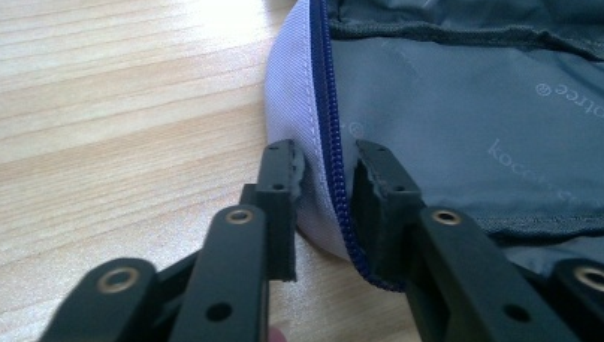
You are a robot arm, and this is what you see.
Give the depth of pixel x=106, y=123 relative to the camera.

123 millimeters.

Tell me by how much pixel x=380, y=42 is farther from the camera than pixel x=525, y=221.

34 millimeters.

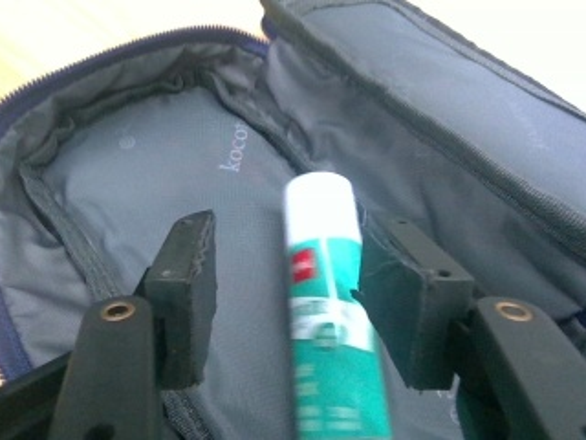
Give the depth of pixel x=519, y=101 relative to the camera.

181 millimeters.

Tell me by how much pixel x=407, y=88 is farther from the camera than pixel x=21, y=290.

47 millimeters.

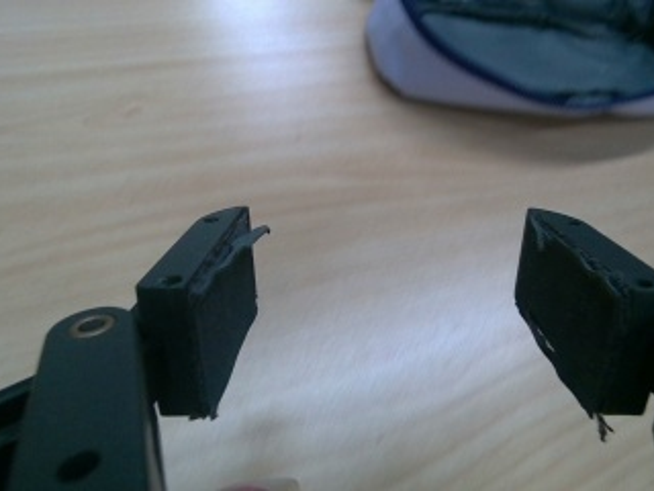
Give the depth of pixel x=84, y=43 relative to the camera.

258 millimeters.

Tell me by how much pixel x=92, y=150 is farther from the camera than pixel x=524, y=414.

55 millimeters.

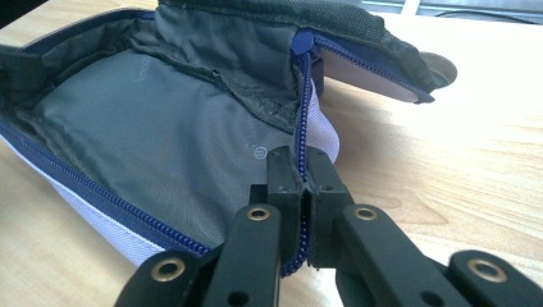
Give the depth of pixel x=500, y=168 relative to the camera.

174 millimeters.

Tell me by how much pixel x=482, y=36 is farther from the camera than pixel x=391, y=129.

48 millimeters.

